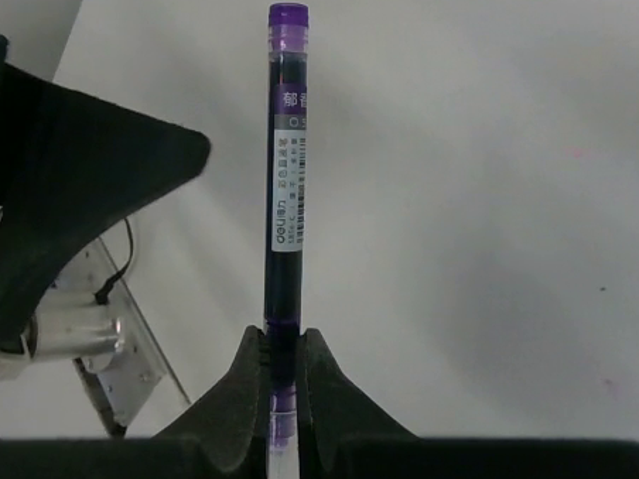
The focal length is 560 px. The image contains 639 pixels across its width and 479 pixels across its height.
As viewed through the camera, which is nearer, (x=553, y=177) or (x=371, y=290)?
(x=553, y=177)

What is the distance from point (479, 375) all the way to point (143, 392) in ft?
1.011

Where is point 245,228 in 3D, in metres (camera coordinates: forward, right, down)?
(0.413, -0.056, -0.008)

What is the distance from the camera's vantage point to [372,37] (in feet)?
1.128

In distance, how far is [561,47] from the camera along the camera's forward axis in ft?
0.901

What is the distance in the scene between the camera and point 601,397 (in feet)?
0.853

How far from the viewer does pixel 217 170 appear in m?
0.434

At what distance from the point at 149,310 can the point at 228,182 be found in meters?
0.150

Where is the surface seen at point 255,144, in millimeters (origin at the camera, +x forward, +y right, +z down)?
(407, -47, -69)

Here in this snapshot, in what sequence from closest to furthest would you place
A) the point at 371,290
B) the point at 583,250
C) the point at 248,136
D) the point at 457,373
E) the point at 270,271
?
1. the point at 270,271
2. the point at 583,250
3. the point at 457,373
4. the point at 371,290
5. the point at 248,136

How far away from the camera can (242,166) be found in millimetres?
416

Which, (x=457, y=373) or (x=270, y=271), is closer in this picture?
(x=270, y=271)

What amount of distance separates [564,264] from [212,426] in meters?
0.233

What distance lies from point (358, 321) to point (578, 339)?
127 mm

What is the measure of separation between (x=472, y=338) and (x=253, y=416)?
234mm

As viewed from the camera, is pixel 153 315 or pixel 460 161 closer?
pixel 460 161

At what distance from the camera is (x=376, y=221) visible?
34.0 centimetres

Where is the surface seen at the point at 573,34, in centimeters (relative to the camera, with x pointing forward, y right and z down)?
(27.1, 12.1, -9.7)

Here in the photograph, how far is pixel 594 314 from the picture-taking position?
0.863 feet

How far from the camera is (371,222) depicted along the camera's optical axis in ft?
1.123

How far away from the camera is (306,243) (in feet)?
1.229

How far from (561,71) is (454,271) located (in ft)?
0.371

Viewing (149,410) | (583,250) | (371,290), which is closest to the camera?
(583,250)
